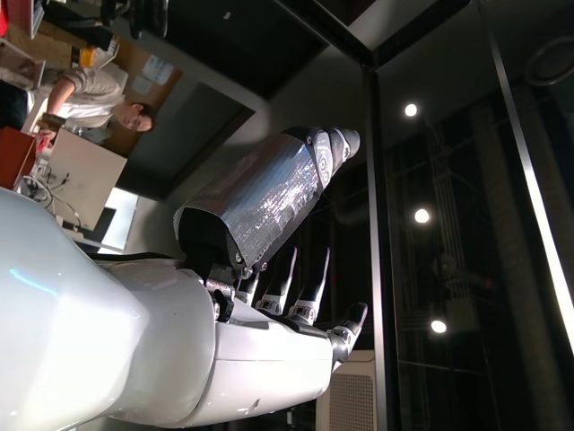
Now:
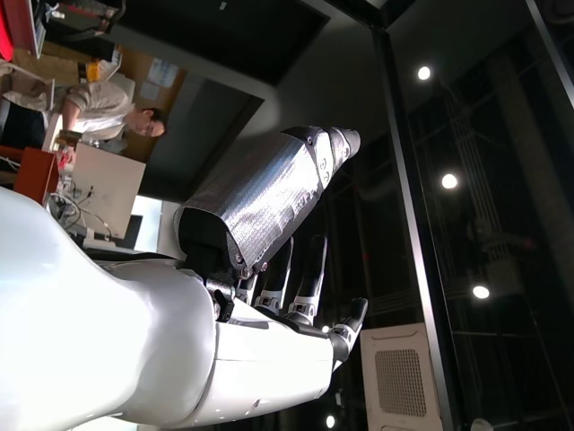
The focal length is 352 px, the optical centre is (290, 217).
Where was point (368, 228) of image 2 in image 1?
[340, 251]
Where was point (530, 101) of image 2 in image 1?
[504, 151]
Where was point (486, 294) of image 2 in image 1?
[443, 329]
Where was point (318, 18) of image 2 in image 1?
[318, 43]
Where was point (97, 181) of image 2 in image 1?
[74, 169]
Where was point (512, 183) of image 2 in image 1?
[480, 225]
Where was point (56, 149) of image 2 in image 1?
[36, 131]
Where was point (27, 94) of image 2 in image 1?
[14, 71]
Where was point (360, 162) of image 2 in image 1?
[340, 186]
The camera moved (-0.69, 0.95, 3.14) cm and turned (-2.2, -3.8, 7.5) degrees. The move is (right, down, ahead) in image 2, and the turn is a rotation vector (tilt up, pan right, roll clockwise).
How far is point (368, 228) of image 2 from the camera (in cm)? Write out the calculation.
In image 1: (340, 251)
Lens distortion: small
Corrected for the turn = (340, 251) rotated by (2.2, 3.8, -7.5) degrees = (367, 229)
Disparity in x = 367 − 368 = -1 px, too small to triangulate
Estimated depth ≈ 426.6 cm
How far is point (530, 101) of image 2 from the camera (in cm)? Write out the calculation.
In image 1: (504, 151)
Lens distortion: small
Corrected for the turn = (504, 151) rotated by (2.2, 3.8, -7.5) degrees = (527, 103)
Disparity in x = 527 − 530 = -3 px, too small to triangulate
Estimated depth ≈ 303.6 cm
